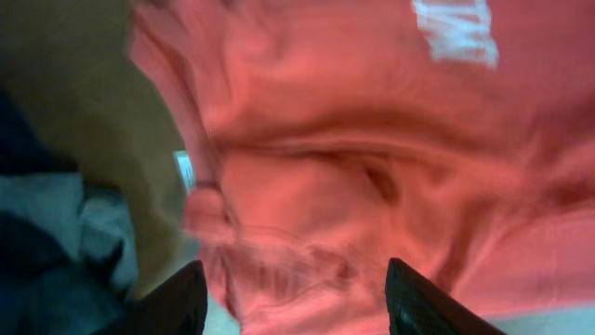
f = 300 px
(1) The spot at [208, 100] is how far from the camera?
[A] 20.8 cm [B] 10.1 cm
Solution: A
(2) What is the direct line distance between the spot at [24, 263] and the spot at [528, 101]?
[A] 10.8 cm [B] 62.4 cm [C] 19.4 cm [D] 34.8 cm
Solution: D
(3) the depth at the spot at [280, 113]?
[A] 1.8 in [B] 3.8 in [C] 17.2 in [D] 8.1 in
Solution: D
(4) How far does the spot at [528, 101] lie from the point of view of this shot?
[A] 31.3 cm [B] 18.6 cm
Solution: B
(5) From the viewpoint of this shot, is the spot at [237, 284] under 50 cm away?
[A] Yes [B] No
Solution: A
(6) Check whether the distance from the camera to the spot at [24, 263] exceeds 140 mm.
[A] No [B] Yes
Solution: B
